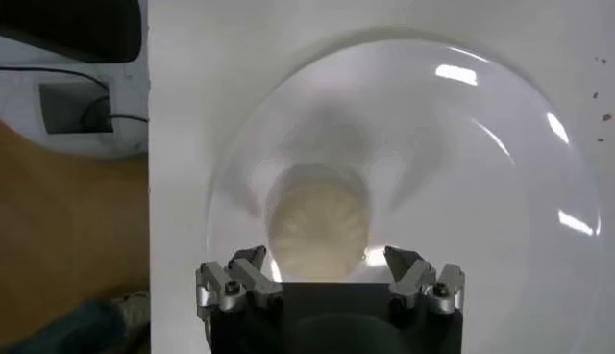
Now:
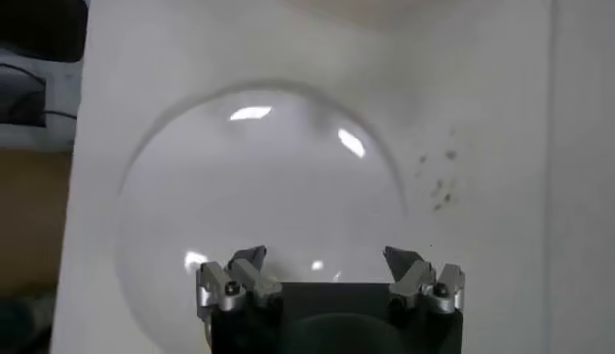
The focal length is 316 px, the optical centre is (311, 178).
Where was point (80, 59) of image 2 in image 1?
[138, 56]
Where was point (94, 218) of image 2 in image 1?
[181, 234]
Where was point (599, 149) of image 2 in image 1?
out of view
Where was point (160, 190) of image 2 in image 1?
[257, 193]
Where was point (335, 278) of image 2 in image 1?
[493, 294]
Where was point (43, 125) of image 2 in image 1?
[111, 130]
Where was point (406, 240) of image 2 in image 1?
[593, 236]
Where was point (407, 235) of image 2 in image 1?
[594, 229]
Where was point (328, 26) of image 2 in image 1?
out of view
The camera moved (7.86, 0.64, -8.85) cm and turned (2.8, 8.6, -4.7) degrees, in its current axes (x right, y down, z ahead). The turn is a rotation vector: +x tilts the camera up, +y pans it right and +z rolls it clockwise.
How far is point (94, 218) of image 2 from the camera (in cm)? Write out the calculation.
In image 1: (181, 234)
Lens distortion: small
Corrected for the turn = (181, 234) rotated by (-2.8, -8.6, 4.7) degrees = (114, 241)
Disparity in y = 241 - 218 = 23 px
Pixels from centre = 241 - 178 = 63 px
Depth = (focal length · move down - pixels from centre · move ahead) / disparity = (316 · 0.64 - 63 · (-8.85)) / 23 = (202.24 - (-557.55)) / 23 = 759.79 / 23 = 33.0 cm
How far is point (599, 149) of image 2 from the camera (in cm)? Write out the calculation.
In image 1: out of view, so can't triangulate
Depth ≈ 41.4 cm
